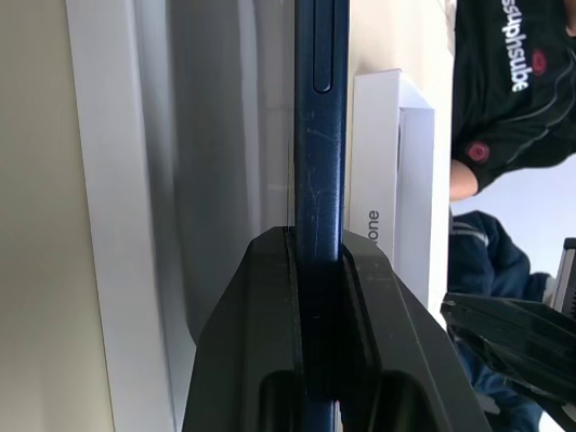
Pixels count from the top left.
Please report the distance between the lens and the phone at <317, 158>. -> 7.5 centimeters
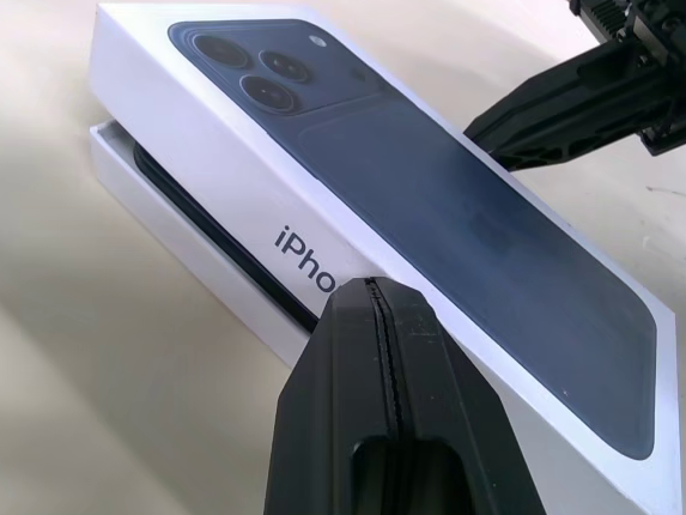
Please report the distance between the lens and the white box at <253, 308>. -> 12.5 centimeters
